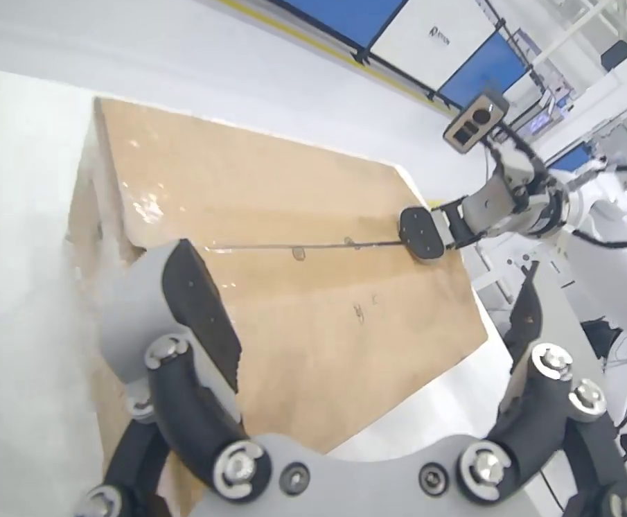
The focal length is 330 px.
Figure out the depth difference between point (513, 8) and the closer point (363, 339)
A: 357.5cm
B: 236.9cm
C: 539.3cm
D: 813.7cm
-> C
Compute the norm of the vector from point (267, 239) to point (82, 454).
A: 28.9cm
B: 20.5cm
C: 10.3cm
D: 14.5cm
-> B
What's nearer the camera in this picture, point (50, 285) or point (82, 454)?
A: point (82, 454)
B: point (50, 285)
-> A
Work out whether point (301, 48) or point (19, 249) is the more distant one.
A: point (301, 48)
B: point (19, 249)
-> A
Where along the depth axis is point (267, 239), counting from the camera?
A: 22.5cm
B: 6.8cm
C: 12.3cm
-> A
